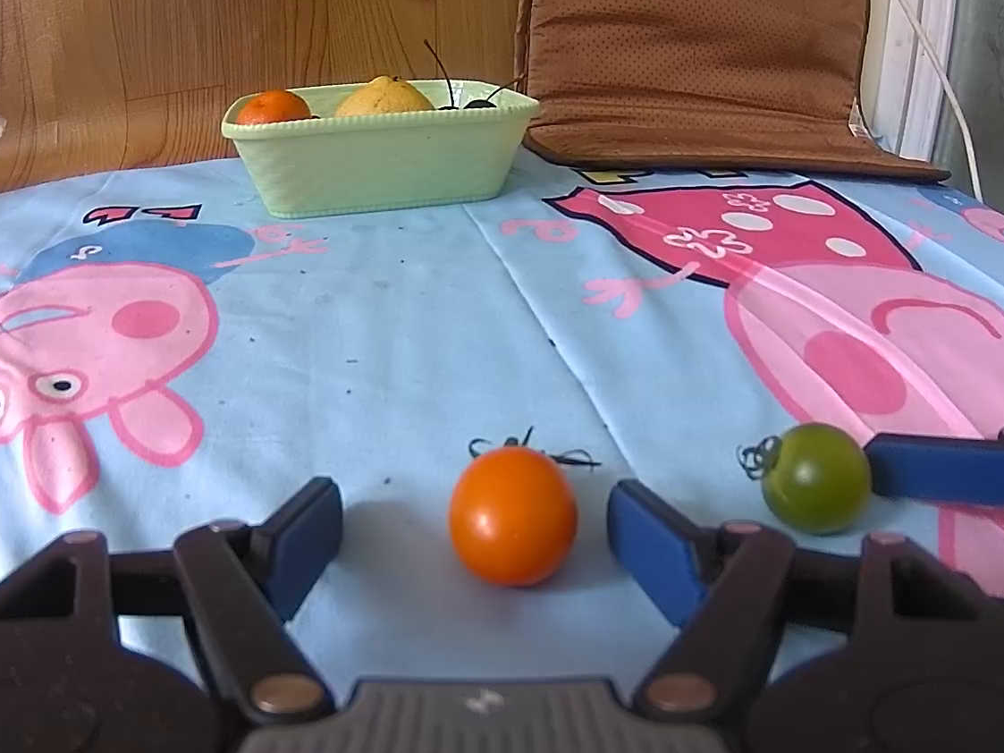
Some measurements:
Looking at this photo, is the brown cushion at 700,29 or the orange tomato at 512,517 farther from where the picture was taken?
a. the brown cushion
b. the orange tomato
a. the brown cushion
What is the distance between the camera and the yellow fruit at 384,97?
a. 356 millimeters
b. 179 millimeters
a. 356 millimeters
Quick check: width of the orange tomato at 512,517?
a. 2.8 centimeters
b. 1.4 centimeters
a. 2.8 centimeters
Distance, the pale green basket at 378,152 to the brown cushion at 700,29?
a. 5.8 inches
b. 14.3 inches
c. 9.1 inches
b. 14.3 inches
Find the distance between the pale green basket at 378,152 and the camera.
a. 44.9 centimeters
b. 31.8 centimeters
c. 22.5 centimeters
b. 31.8 centimeters
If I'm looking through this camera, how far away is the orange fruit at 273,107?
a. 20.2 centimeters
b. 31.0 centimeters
b. 31.0 centimeters
